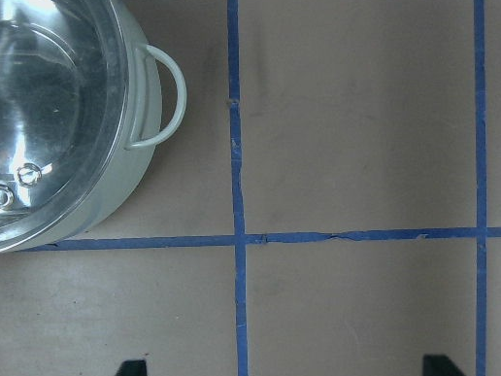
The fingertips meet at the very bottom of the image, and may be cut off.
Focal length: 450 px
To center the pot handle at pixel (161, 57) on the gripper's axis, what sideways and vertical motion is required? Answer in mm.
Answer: left by 71 mm; up by 139 mm
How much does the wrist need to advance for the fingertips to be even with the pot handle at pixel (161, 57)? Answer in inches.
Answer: around 6.3 in
